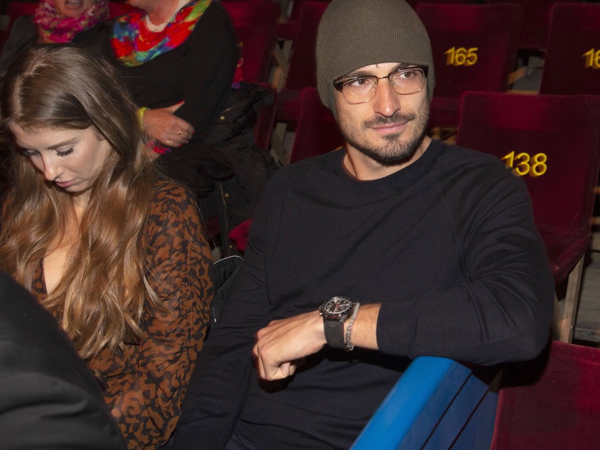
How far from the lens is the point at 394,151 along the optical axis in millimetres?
1461

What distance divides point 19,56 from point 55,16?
1.76 meters

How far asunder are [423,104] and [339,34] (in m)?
0.23

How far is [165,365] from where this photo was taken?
150 centimetres

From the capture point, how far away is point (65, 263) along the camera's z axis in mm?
1640

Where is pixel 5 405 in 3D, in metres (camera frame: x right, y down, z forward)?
(-0.27, 0.17, 0.67)

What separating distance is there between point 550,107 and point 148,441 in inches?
69.1

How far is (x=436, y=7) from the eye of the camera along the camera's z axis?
3534 mm

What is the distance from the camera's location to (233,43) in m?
2.66

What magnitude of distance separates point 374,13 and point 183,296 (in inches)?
28.0

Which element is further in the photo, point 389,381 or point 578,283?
point 578,283

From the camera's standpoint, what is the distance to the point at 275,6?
3.74 meters

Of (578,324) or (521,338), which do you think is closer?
(521,338)

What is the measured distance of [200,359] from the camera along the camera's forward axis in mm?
1536

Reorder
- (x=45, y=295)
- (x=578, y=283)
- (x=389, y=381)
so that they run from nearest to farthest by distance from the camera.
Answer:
(x=389, y=381)
(x=45, y=295)
(x=578, y=283)

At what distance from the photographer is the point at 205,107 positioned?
8.53 feet

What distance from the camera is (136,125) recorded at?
1.65 meters

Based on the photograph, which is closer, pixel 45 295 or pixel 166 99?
pixel 45 295

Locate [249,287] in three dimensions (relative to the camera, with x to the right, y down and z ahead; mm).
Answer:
(-110, 136, 1570)

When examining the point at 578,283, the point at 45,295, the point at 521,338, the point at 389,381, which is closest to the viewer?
the point at 521,338

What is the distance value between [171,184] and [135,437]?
55 cm

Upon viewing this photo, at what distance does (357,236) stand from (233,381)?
1.30 ft

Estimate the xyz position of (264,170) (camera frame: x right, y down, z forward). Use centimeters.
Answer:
(-13, -20, 259)
